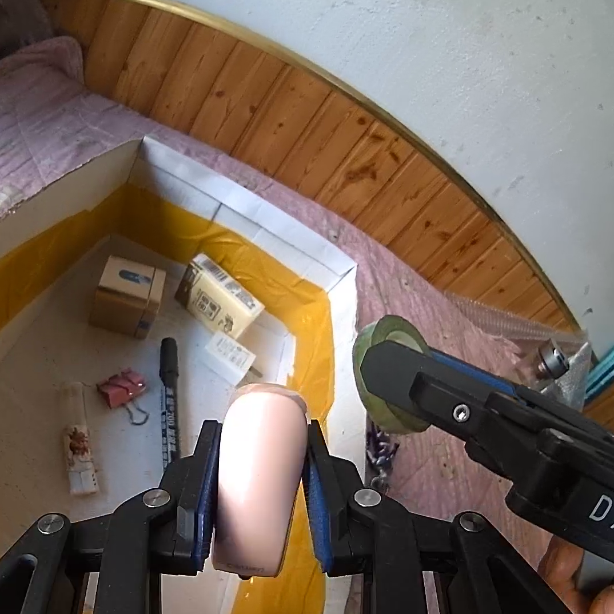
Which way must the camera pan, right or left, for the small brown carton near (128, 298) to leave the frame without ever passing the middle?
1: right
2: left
1

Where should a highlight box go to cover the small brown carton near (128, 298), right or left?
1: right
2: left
2

